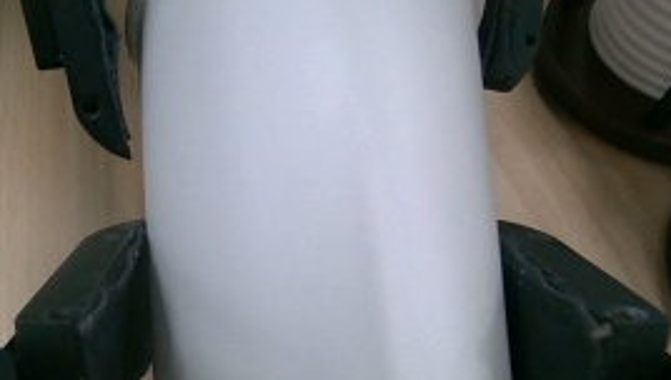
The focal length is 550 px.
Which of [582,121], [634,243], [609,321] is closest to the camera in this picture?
[609,321]

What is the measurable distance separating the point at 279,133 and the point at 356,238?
18 millimetres

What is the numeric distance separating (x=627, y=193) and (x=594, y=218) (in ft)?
0.052

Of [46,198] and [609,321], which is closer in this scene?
[609,321]

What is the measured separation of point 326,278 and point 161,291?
0.028 m

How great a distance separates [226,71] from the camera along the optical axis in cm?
7.8

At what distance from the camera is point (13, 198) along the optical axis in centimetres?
20.8

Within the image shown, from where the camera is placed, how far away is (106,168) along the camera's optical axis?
0.214 metres

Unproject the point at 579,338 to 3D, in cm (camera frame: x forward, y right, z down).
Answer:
(7.1, 3.0, 1.9)

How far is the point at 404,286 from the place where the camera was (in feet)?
0.242

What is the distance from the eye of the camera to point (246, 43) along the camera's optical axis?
0.078 metres

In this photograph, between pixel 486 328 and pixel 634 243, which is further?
pixel 634 243

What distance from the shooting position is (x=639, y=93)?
211 millimetres

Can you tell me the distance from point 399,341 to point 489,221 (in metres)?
0.025

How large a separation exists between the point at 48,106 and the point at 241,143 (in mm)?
198

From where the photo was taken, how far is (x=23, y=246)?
196mm

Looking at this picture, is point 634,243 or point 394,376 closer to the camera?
point 394,376

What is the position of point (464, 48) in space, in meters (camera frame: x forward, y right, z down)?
(0.089, 0.019, -0.022)

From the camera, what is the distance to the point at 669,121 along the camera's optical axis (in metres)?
0.205

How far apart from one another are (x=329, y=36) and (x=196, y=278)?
0.039m

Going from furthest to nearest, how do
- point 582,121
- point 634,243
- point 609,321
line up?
point 582,121
point 634,243
point 609,321

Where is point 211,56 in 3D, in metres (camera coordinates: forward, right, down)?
(0.080, -0.018, -0.020)

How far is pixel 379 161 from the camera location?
76 millimetres
